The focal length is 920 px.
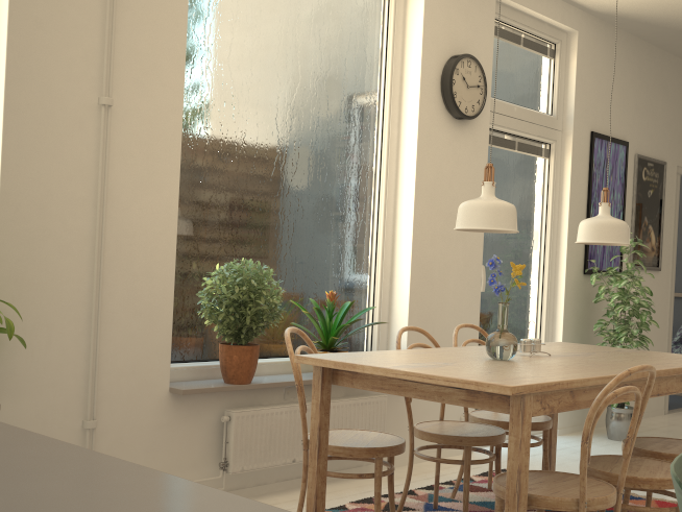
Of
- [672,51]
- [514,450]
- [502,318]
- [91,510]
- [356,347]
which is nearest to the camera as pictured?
[91,510]

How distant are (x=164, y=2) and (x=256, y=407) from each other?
1.79 metres

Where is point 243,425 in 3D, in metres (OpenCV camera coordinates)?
(-0.43, 0.75, 4.07)

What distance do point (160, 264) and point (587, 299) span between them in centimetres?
361

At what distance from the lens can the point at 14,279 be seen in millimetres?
3399

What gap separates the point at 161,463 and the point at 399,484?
129cm

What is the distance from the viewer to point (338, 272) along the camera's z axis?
487 centimetres

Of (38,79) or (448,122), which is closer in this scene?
(38,79)

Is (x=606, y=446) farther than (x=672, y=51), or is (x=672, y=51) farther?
(x=672, y=51)

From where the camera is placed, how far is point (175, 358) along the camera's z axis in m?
4.13

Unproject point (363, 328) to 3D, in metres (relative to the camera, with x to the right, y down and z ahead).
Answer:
(0.12, 0.40, 5.03)

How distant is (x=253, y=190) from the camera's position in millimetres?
4439

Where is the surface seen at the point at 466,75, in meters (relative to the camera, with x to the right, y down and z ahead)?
(0.71, -1.02, 5.22)

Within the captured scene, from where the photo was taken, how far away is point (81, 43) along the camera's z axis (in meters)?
3.57

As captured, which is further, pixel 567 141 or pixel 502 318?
pixel 567 141

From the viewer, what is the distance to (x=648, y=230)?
707cm

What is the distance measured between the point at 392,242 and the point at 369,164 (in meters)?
0.45

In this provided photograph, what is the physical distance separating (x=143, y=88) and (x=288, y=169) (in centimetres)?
101

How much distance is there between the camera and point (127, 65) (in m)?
3.72

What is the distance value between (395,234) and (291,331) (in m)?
1.67

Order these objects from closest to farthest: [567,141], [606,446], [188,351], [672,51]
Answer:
1. [188,351]
2. [606,446]
3. [567,141]
4. [672,51]

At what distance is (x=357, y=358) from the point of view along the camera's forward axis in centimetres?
319

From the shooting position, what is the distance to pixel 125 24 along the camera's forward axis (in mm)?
3706
